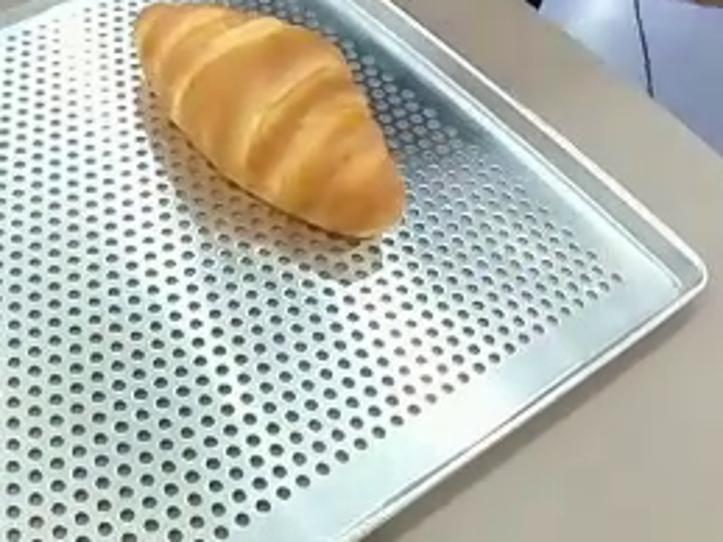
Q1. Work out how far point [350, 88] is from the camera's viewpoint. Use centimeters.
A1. 38.4 cm

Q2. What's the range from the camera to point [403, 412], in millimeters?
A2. 339 mm

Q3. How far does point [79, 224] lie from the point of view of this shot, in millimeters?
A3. 369 mm

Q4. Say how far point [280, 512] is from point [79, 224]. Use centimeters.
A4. 13.8 cm

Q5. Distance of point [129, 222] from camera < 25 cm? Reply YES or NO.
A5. NO

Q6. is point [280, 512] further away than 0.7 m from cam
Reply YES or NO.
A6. NO

